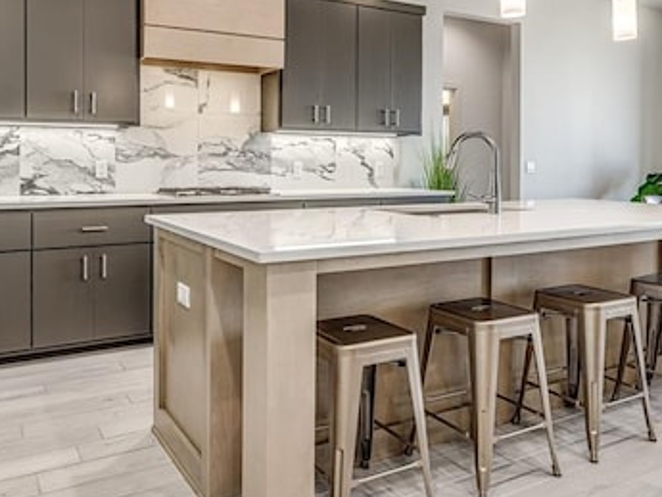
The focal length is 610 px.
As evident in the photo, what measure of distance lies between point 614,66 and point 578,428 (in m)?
5.50

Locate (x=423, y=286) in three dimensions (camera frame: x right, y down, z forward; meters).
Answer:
(0.37, 0.15, 2.59)

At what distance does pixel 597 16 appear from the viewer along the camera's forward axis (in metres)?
6.74

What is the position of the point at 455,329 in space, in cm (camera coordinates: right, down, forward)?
(46, 29, 235)

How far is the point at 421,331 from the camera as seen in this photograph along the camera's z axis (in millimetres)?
2608

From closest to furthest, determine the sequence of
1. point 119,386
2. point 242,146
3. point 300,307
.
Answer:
point 300,307 → point 119,386 → point 242,146

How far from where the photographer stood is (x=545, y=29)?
249 inches

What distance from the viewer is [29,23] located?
3.49 m

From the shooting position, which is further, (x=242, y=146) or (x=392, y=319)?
(x=242, y=146)

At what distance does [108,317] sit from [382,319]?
2.04 metres

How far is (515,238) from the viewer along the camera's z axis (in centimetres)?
212

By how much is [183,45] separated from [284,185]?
1.52m

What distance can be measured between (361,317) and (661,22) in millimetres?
7212

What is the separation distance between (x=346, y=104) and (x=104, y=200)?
82.2 inches

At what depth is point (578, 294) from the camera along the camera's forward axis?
273 centimetres

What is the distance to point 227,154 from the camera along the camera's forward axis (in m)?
4.69

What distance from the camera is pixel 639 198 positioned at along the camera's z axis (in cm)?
691

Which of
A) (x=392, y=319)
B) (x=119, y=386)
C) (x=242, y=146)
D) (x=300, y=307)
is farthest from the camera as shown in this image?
(x=242, y=146)

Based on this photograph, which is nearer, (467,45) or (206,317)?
(206,317)

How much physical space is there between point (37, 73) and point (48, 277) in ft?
4.09

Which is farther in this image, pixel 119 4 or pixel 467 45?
pixel 467 45

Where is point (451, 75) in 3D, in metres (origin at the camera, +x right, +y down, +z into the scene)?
(1.48, -2.14, 7.40)

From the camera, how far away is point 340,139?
527 cm
